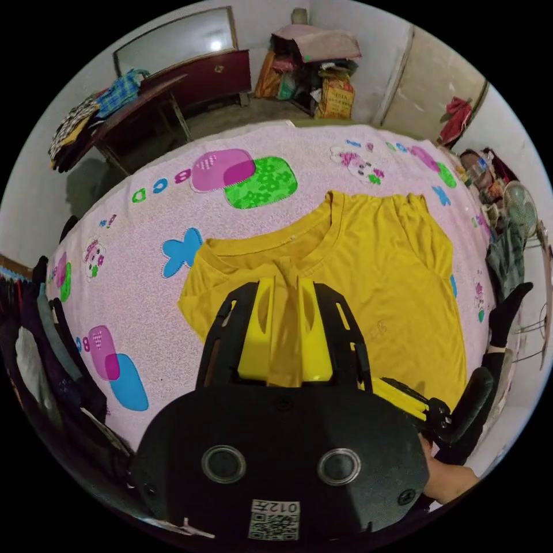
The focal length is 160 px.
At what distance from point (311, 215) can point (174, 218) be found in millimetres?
230

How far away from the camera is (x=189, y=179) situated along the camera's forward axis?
0.815 feet

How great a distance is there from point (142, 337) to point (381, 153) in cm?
63.3

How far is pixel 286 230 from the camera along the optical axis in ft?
0.75

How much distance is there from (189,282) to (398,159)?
1.797 ft

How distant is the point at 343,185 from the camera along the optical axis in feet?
0.83

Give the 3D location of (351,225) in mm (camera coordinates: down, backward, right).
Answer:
(-86, -230, 115)

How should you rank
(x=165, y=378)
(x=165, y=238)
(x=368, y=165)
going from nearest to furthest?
(x=165, y=378), (x=165, y=238), (x=368, y=165)

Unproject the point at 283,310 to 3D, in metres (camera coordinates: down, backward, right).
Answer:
(0.038, -0.207, 0.007)

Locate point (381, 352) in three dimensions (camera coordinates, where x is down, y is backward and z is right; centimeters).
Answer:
(10.6, -19.8, 15.3)

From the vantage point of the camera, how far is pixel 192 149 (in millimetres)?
264

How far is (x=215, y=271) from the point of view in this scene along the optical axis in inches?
8.39

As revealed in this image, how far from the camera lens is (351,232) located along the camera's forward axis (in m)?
0.23

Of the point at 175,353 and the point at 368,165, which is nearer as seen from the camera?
the point at 175,353

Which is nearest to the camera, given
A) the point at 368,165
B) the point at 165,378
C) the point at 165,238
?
the point at 165,378

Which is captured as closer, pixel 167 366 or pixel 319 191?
pixel 167 366

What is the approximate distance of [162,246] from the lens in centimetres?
22.7

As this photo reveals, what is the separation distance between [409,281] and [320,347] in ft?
0.81

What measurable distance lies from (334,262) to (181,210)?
26.6 cm

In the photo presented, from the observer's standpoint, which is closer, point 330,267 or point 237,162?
point 330,267

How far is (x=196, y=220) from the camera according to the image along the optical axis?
0.768ft

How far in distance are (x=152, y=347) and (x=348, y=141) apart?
576mm

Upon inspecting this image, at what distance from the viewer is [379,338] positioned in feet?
0.66
